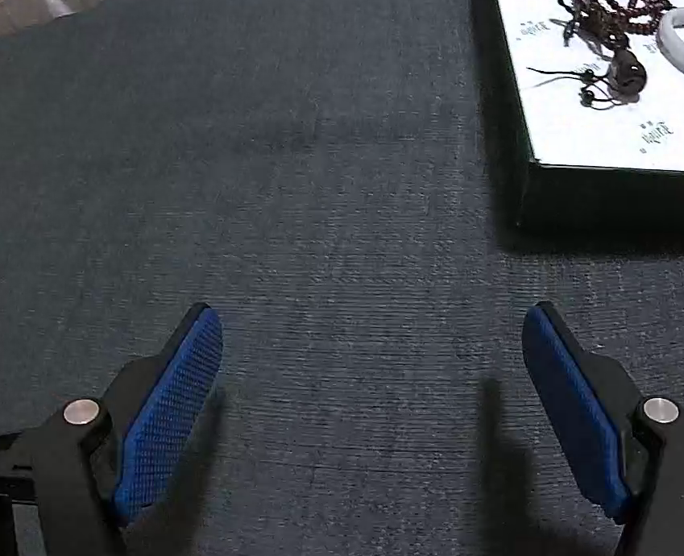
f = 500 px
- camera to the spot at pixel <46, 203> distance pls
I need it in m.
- 0.202 m
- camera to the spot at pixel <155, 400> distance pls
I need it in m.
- 0.085 m
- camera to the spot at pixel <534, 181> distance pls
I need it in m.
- 0.142 m
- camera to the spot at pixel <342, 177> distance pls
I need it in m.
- 0.188 m
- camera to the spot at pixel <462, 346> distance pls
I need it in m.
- 0.150 m
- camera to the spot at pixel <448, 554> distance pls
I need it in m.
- 0.120 m
